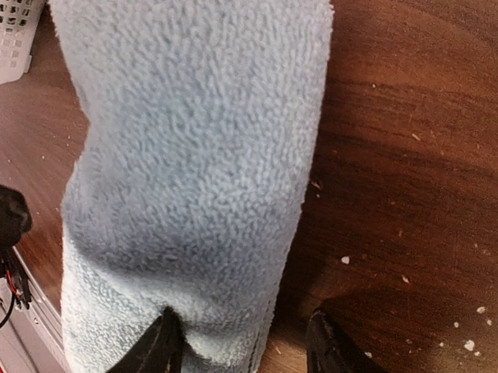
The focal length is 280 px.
In the end effector frame, what up/down move lines me up with the towel at (199, 73)? (in cm) -> 8.4 cm up.
Looking at the image, how far left or right of the fingertips is the towel at (199, 73)? (in cm) -> 1.1 cm left.
